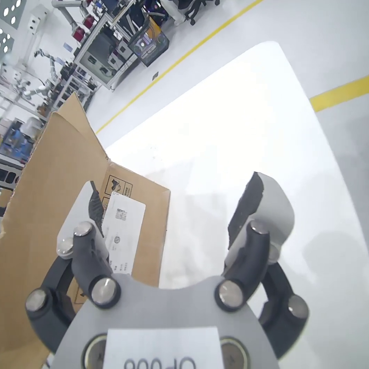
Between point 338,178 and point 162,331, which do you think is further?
point 338,178

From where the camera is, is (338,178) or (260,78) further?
(260,78)

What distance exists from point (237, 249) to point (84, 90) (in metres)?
5.739

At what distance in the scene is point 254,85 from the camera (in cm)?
33.6

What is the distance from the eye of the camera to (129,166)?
54.0 cm

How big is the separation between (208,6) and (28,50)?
5680 mm

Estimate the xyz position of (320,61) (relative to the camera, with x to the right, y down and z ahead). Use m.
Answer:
(0.769, -0.686, 0.890)

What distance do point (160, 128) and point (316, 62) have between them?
1.059 m

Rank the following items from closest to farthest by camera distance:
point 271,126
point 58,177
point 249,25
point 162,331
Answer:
point 162,331 → point 58,177 → point 271,126 → point 249,25

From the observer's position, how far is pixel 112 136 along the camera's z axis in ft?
8.005

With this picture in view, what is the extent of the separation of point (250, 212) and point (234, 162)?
232 millimetres

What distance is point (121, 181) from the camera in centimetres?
28.3

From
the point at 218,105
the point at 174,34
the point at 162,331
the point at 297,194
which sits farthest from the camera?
the point at 174,34

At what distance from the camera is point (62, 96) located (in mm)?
4005

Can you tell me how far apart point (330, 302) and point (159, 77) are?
2.530m

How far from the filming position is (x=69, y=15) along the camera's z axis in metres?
2.526

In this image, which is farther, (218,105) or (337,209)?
(218,105)

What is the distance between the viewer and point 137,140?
57.4 centimetres

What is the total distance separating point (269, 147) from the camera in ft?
0.902

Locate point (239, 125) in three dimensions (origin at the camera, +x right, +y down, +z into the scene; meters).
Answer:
(0.105, -0.114, 0.326)

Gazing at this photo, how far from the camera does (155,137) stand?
0.502 m

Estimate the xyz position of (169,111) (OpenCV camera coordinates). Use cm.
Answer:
(-4.9, -22.3, 50.6)

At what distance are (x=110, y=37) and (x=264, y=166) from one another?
3901mm
